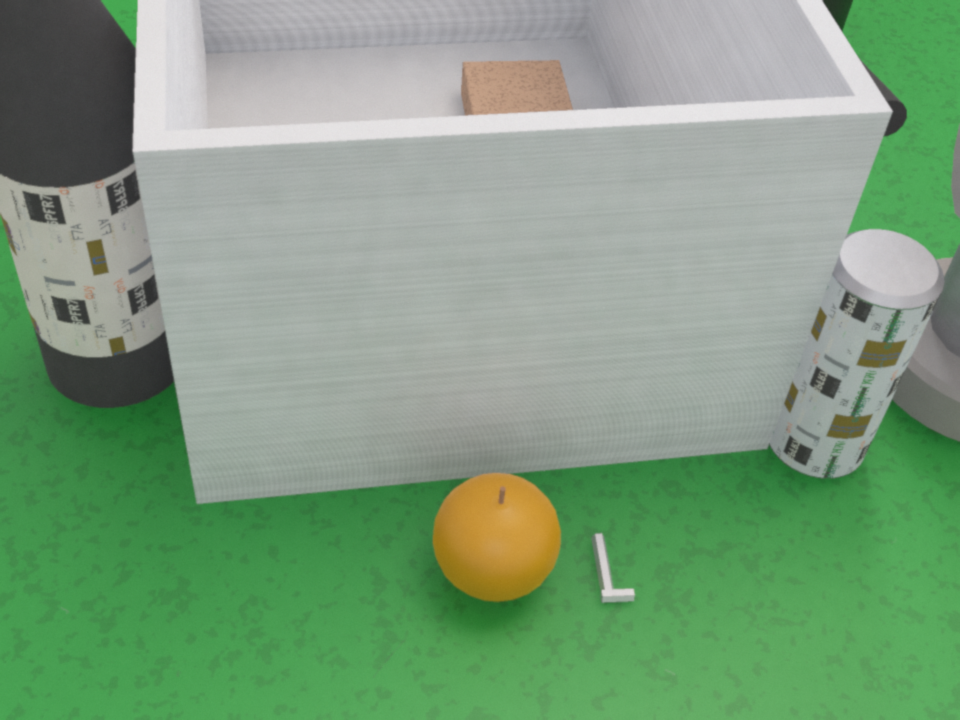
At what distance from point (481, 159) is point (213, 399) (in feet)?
0.569

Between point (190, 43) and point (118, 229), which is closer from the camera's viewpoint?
point (118, 229)

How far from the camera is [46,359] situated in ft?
2.125

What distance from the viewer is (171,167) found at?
0.465 meters

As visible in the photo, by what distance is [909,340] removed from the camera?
576 mm

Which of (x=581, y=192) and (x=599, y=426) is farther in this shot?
(x=599, y=426)

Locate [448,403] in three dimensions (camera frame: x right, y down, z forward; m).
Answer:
(-0.015, 0.021, 0.593)

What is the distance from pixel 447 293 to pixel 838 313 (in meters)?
0.184

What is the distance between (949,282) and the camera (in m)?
0.667

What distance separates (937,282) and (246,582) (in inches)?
13.79

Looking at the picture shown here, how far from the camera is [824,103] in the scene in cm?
50.4

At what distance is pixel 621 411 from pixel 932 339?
7.50 inches

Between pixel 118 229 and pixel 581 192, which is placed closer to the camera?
pixel 581 192

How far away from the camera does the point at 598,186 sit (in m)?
0.507

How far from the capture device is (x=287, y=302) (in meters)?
0.526

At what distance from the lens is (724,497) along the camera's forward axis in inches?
25.25

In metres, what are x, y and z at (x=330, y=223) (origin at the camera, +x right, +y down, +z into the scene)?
(-0.060, -0.055, 0.498)
